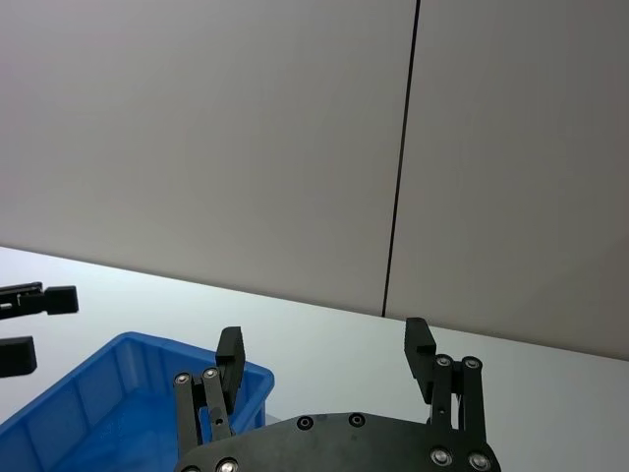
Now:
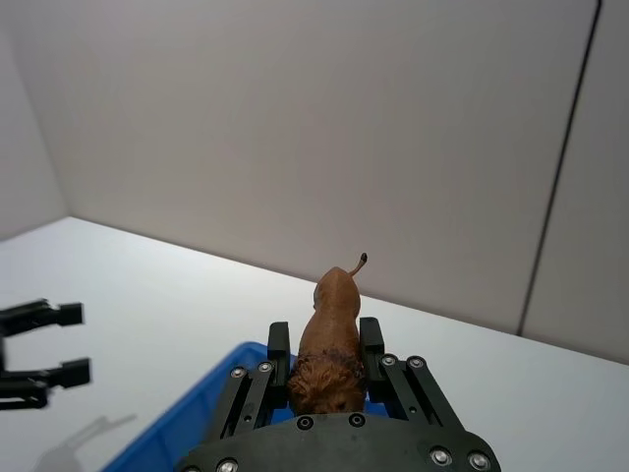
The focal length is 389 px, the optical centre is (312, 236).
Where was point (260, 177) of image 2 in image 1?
[147, 183]
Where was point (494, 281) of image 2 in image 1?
[360, 271]
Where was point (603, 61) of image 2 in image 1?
[421, 88]
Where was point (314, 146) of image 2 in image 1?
[198, 152]
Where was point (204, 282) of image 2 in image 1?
[88, 290]
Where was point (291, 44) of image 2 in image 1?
[173, 58]
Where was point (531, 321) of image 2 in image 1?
[390, 303]
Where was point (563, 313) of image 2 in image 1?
[414, 294]
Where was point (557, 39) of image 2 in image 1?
[389, 68]
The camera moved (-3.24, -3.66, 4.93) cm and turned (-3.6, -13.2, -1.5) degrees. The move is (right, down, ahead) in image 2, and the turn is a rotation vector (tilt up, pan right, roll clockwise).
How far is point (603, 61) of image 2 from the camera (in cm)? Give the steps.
In image 1: (421, 88)
Lens distortion: small
Corrected for the turn = (421, 88) rotated by (3.6, 13.2, 1.5) degrees = (536, 47)
Disparity in x = 536 - 603 = -67 px
Pixels from centre = 536 - 312 = 224 px
Depth = (focal length * move right - pixels from centre * move ahead) / disparity = (389 * (-3.24) - 224 * 4.93) / (-67) = (-1260.36 - 1104.32) / (-67) = -2364.68 / (-67) = 35.3 cm
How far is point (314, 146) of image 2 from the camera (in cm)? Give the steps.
In image 1: (198, 152)
Lens distortion: small
Corrected for the turn = (198, 152) rotated by (3.6, 13.2, 1.5) degrees = (292, 128)
Disparity in x = 292 - 314 = -22 px
Pixels from centre = 292 - 312 = -20 px
Depth = (focal length * move right - pixels from centre * move ahead) / disparity = (389 * (-3.24) - (-20) * 4.93) / (-22) = (-1260.36 - (-98.6)) / (-22) = -1161.76 / (-22) = 52.8 cm
